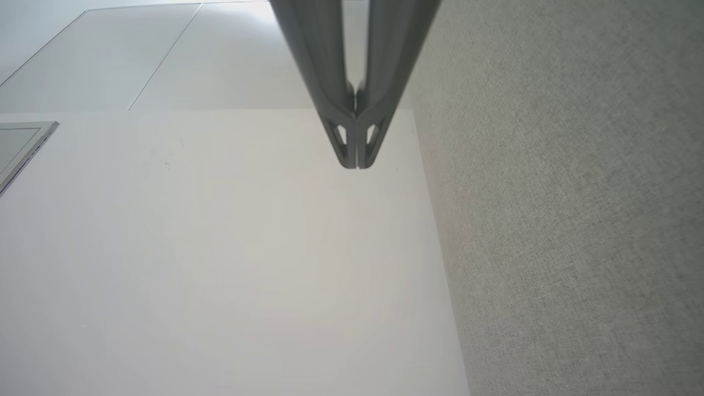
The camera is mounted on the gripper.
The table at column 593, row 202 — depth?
Around 14.6 cm.
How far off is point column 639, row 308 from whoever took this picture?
Around 12.1 cm.
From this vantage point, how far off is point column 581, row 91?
Around 15.2 cm.
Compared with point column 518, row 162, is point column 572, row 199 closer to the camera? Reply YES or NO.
YES.
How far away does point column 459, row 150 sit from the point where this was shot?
Around 31.1 cm.
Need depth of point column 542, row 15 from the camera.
Around 18.1 cm.
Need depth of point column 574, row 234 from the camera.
Around 15.8 cm.
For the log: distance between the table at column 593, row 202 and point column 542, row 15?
Around 13.7 cm.
